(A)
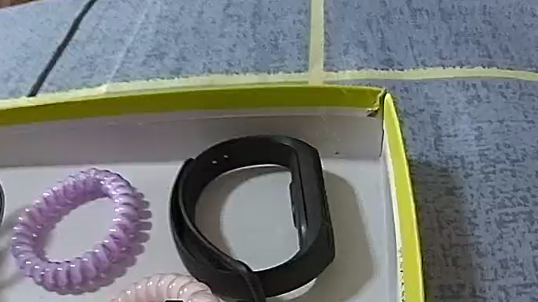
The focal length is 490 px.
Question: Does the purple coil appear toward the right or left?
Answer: left

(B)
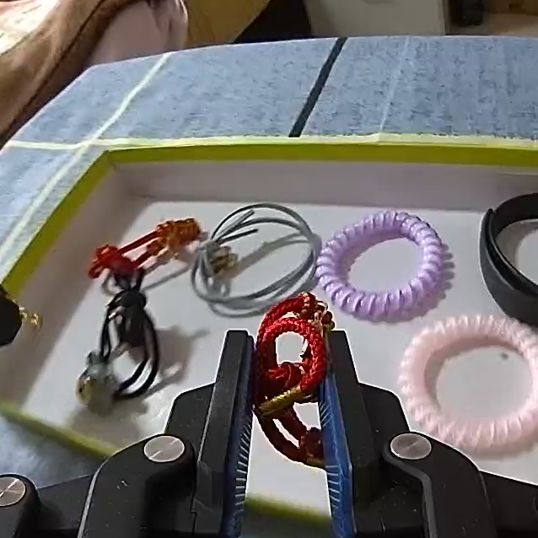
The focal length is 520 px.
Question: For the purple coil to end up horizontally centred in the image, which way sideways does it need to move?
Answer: left

